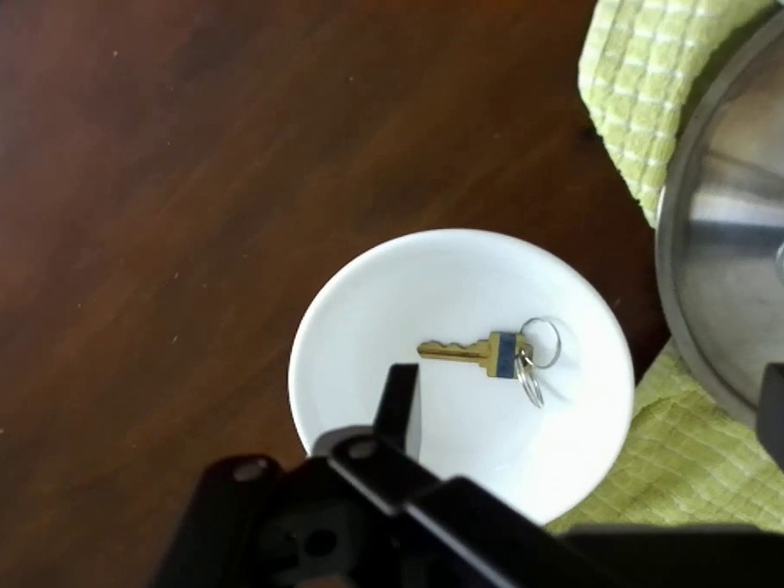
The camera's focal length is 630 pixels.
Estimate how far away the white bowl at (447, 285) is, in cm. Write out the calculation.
Physical size ≈ 12.9 cm
Edge pixels: (306, 311), (631, 413)
Size in pixels = √((631 - 306)² + (413 - 311)²) = 341 px
Distance from the camera = focal length × physical size / size in pixels = 630 × 12.9 / 341 = 23.8 cm
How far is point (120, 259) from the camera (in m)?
0.269
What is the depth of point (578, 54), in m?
0.237
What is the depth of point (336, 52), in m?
0.240
